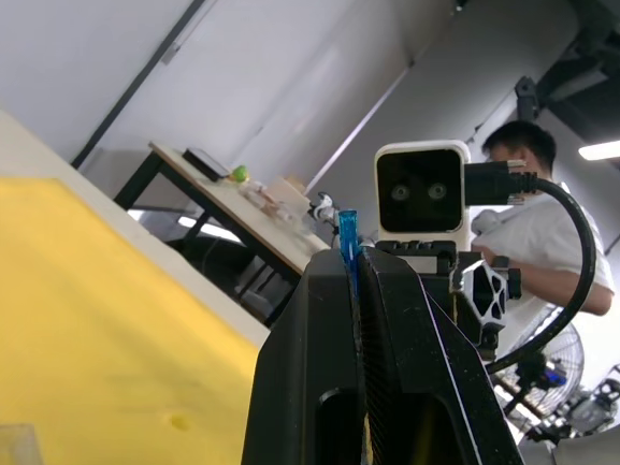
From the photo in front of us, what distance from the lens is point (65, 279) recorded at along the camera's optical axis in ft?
1.334

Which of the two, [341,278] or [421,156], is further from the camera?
[421,156]

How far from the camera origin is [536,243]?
1178mm

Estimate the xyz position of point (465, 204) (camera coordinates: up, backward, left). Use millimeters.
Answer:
(14, -203, -75)

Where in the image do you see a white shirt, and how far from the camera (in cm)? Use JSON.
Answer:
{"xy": [535, 242], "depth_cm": 118.0}

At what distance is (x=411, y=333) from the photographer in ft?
0.216

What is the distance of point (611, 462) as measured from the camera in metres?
0.292

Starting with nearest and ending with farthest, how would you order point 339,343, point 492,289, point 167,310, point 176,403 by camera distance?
point 339,343 < point 492,289 < point 176,403 < point 167,310

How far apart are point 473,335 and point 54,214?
0.505 meters

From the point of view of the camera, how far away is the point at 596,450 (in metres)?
0.305

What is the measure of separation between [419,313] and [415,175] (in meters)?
0.150

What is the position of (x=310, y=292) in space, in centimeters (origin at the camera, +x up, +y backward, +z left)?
(-1.0, -7.3, 0.0)

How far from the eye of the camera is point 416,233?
0.215m

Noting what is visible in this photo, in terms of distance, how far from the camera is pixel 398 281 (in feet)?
0.250

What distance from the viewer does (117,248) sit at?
1.814 ft

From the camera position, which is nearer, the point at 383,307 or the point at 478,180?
the point at 383,307

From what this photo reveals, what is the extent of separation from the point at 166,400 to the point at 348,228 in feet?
1.070

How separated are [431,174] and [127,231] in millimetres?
543
